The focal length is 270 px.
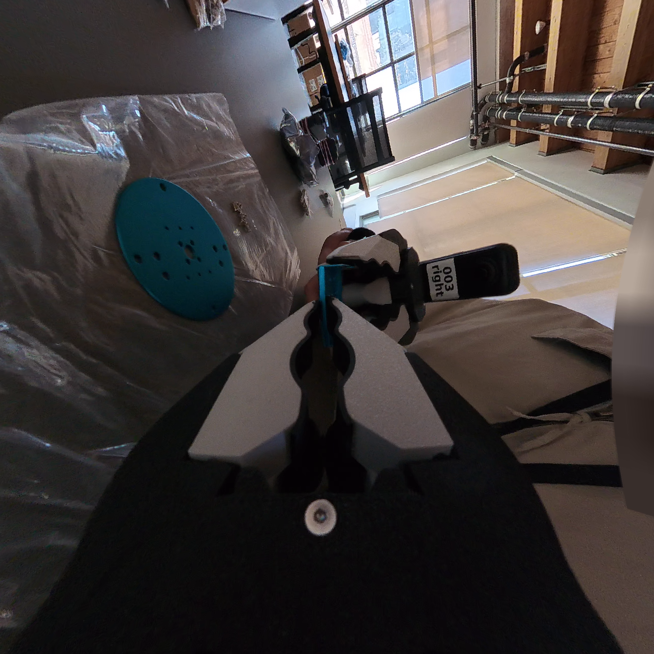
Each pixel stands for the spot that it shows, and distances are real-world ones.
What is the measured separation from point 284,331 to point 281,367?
0.067 feet

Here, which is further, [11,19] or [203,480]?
[11,19]

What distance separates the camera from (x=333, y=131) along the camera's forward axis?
6.680 feet

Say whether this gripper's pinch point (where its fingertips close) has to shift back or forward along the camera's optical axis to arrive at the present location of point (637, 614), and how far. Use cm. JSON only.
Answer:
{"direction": "forward", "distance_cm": 3.7}

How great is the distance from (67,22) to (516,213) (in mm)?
4007

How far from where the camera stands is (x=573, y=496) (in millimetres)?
245

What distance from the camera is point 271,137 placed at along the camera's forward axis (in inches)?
13.22

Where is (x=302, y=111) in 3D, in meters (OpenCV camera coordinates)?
(-0.047, -0.412, 0.526)

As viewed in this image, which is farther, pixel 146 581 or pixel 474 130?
pixel 474 130

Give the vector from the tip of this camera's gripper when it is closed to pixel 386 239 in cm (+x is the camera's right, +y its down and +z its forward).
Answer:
(4.6, -5.3, 6.1)

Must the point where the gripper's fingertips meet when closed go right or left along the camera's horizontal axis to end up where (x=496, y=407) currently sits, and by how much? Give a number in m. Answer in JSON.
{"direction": "right", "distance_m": 0.190}

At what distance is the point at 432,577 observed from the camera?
4.3 cm

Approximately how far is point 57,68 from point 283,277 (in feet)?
0.63

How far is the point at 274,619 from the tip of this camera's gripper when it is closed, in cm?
12.7

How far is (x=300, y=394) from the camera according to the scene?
0.08 m

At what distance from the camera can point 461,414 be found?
0.07m

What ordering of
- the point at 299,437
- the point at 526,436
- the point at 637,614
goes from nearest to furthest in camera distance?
the point at 299,437
the point at 637,614
the point at 526,436

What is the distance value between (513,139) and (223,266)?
6.34 m

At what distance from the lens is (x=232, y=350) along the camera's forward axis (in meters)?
0.18

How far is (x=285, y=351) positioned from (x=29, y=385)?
77 mm

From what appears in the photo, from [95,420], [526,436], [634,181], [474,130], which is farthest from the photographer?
[474,130]

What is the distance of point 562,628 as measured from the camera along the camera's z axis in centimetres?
3.8

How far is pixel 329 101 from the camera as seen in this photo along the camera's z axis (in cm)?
201.5

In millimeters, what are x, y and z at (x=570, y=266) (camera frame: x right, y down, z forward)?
(2027, -503, 2283)

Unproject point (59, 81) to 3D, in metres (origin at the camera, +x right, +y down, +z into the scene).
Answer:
(-0.108, -0.100, 0.111)
